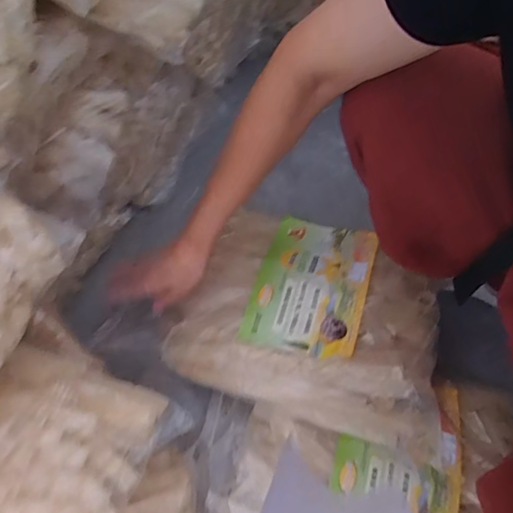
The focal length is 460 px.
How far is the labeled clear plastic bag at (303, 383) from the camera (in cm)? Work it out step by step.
Opposite edges: (164, 319), (437, 409)
True size ≈ 36.1 cm
Size in pixels = √((437 - 164)² + (409 - 319)²) = 287 px
Distance from the camera = focal length × true size / size in pixels = 460 × 36.1 / 287 = 57.9 cm
